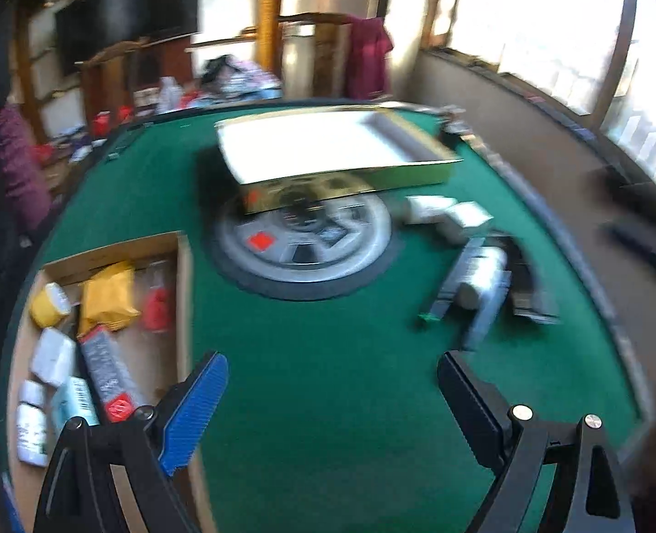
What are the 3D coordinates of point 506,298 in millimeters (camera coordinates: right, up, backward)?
(198, -35, -267)

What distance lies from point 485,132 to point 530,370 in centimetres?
139.2

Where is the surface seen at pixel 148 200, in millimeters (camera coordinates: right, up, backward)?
(-249, 93, -326)

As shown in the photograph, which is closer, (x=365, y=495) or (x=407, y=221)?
(x=365, y=495)

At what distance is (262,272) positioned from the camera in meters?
0.265

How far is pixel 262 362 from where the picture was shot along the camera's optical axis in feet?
0.691

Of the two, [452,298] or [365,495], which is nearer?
[365,495]

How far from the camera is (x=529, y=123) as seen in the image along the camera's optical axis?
89.3cm

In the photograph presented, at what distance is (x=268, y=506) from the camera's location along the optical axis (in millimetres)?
139

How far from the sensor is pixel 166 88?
129.4cm

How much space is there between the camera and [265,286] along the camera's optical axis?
25.6 centimetres

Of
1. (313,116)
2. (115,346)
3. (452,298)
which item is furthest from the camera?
(313,116)

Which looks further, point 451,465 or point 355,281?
point 355,281

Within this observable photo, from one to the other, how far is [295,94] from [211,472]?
2104 mm

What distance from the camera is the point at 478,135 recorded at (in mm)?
1230

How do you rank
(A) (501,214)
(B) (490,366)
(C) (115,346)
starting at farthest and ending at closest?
(A) (501,214), (B) (490,366), (C) (115,346)

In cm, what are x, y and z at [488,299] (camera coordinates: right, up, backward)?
(15.8, -3.1, -24.4)

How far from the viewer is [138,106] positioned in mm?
1559

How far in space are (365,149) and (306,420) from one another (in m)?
0.410

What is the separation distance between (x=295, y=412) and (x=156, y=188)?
1.157ft

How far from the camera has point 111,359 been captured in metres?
0.160

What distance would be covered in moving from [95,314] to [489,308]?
1.193 ft

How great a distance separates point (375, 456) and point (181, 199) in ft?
1.174
